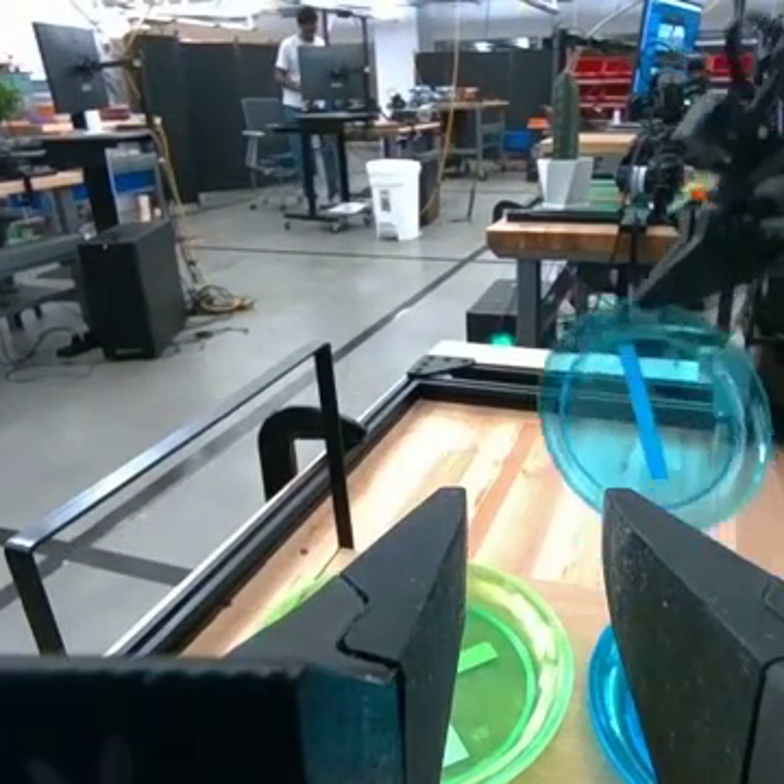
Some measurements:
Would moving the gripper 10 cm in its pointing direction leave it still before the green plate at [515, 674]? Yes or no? Yes
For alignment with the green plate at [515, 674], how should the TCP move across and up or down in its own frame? Right 0.6 cm and down 18.7 cm
